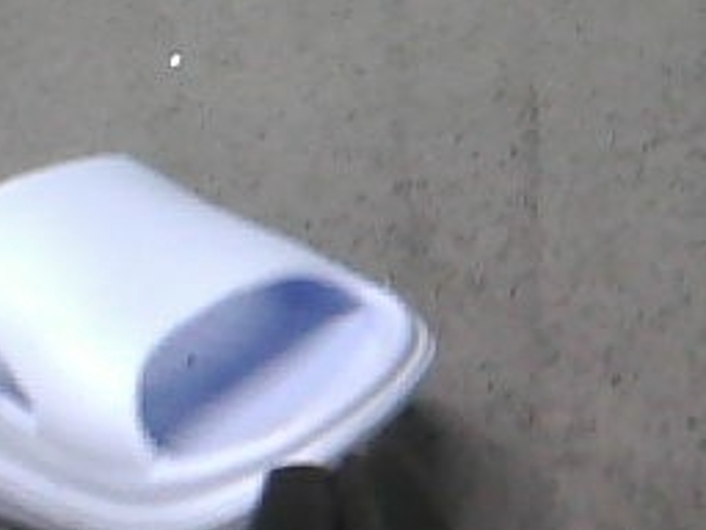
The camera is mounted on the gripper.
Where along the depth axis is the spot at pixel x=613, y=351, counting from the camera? 0.413 meters
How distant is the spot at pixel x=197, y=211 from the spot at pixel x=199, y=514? 0.090 meters
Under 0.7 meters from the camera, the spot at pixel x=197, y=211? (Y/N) Y
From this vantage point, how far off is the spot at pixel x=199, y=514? 0.285 meters
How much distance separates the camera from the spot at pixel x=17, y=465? 0.325 meters
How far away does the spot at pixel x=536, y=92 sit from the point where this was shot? 0.545 meters
